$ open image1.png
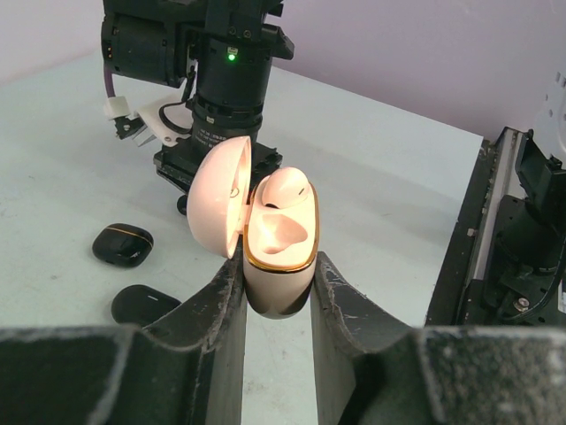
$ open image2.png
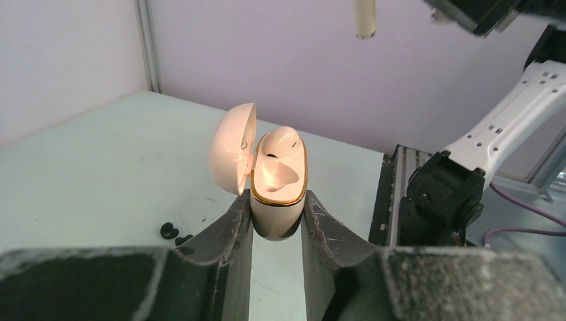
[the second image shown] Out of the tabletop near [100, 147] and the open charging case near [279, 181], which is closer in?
open charging case
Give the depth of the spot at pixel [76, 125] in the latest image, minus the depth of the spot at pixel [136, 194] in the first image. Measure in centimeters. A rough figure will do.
19
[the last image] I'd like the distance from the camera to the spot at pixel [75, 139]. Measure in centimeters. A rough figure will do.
60
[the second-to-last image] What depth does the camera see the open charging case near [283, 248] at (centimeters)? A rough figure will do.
11
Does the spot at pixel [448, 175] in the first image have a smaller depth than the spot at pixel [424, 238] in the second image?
no
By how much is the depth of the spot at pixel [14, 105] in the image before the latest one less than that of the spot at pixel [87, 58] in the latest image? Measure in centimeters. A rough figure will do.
10
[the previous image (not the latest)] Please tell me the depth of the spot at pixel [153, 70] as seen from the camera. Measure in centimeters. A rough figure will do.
29
